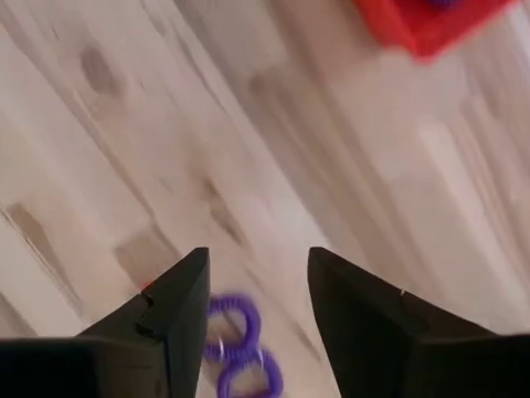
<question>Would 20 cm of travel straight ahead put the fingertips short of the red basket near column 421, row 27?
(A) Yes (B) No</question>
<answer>B</answer>
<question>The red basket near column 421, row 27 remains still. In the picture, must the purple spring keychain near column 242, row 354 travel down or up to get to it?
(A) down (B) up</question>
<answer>B</answer>
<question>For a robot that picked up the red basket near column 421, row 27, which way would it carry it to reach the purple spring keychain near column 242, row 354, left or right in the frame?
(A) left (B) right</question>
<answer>A</answer>
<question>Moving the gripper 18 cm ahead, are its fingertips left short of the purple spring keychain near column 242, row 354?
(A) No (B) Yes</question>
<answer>A</answer>
